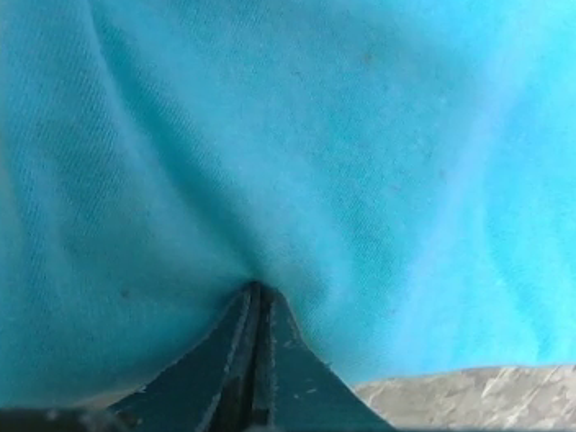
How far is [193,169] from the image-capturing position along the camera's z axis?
0.413 ft

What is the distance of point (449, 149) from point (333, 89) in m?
0.038

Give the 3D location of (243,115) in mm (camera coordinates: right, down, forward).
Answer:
(-9, -20, 128)

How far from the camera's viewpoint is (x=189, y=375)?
0.093 m

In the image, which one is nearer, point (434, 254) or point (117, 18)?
point (117, 18)

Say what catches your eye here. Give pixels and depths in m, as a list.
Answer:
- teal cloth (339, 77): 0.136 m

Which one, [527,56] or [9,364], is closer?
[9,364]

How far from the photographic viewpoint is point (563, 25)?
0.162 metres

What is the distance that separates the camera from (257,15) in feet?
0.404

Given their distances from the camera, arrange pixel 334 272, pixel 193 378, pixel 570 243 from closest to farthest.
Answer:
pixel 193 378 → pixel 334 272 → pixel 570 243

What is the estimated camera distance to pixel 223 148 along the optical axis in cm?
12.7

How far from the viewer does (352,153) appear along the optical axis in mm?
144

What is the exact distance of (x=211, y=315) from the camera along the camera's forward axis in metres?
0.140

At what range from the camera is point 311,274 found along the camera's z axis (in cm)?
14.8

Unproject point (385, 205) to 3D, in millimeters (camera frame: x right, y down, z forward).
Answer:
(23, -2, 153)

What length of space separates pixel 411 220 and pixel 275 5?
0.207ft

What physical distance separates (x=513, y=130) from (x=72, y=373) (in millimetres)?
122
